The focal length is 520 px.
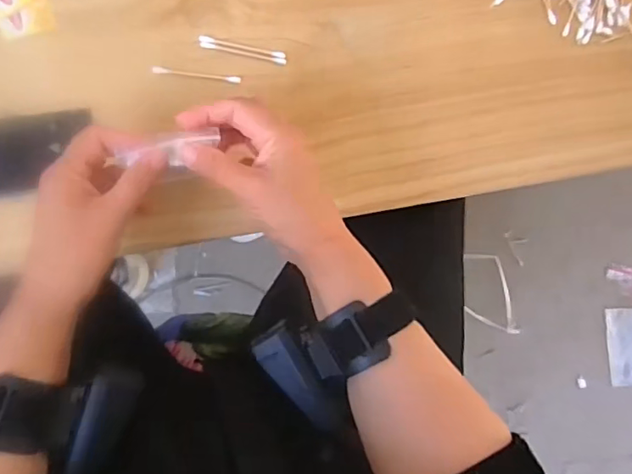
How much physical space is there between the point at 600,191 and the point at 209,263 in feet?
2.624

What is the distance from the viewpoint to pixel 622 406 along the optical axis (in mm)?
1203

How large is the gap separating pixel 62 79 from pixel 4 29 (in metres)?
0.057

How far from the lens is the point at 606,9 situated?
0.515 m

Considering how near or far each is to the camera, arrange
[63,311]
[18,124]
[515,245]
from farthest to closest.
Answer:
1. [515,245]
2. [18,124]
3. [63,311]

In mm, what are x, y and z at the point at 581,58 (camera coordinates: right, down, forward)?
(244, -168, 513)

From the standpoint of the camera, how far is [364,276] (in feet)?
1.055

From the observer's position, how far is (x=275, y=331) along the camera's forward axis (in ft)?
1.132

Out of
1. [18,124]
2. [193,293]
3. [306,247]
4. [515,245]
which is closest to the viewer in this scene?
[306,247]

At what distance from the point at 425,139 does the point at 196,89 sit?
0.670ft

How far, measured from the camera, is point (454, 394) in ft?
1.014

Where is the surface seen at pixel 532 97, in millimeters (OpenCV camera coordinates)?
(196, -130, 504)

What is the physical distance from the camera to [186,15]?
1.329 feet

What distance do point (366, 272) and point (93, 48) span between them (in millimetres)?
271

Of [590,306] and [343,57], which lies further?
[590,306]

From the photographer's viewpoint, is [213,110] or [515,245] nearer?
[213,110]

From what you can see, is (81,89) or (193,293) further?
(193,293)

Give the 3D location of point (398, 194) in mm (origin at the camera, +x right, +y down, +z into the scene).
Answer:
(68, -37, 459)

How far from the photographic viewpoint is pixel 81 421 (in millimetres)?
297

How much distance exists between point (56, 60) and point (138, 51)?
0.064 meters

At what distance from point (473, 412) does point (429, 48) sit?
0.310m

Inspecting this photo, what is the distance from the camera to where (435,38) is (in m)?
0.472

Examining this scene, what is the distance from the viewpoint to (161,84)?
0.398 m
